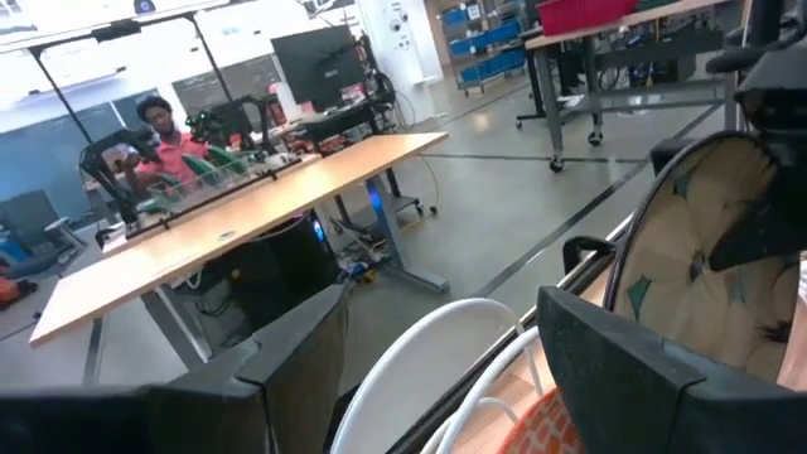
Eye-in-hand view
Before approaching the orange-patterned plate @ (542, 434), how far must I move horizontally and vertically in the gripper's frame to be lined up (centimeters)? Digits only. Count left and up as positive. (-5.9, -11.4)
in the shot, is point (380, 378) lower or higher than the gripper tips Lower
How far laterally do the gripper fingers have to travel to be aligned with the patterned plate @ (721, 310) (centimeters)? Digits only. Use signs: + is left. -19.9
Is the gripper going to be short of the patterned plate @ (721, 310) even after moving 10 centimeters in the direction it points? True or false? True
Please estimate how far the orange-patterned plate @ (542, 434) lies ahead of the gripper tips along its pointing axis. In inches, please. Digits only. 2.5
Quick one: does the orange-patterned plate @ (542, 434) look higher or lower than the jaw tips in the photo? Lower
